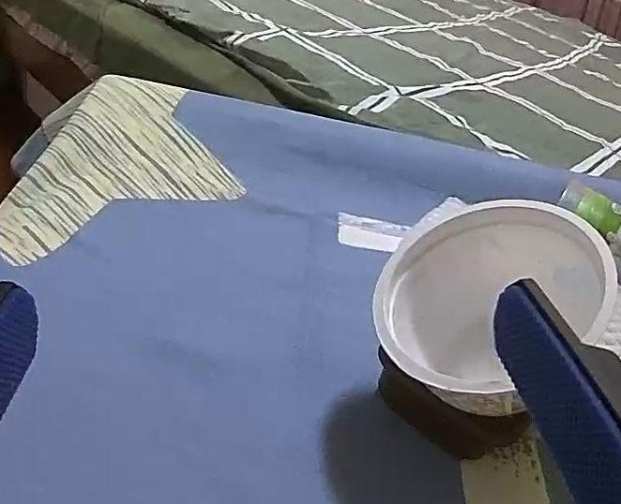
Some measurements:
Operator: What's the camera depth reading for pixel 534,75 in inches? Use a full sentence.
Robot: The camera is separated from pixel 534,75 by 52.9 in.
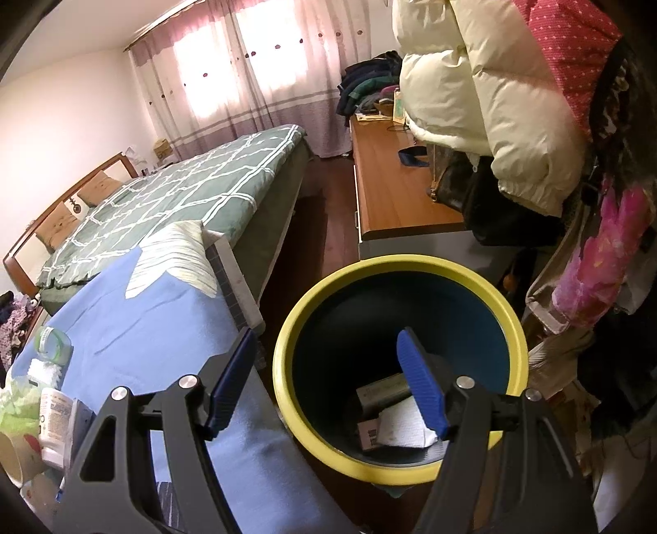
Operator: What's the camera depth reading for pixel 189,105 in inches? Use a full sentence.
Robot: The camera is separated from pixel 189,105 by 89.3 in.
